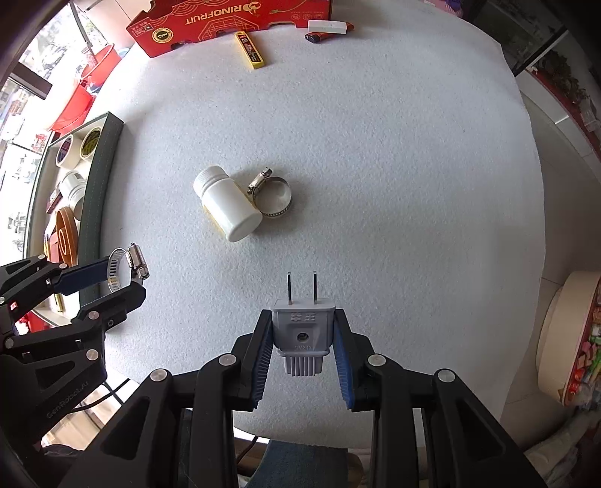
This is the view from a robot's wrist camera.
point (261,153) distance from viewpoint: 20.0 cm
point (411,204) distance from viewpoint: 19.5 cm
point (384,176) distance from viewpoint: 19.6 cm
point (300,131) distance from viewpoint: 19.9 cm
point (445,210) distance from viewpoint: 19.4 cm
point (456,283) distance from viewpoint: 19.2 cm
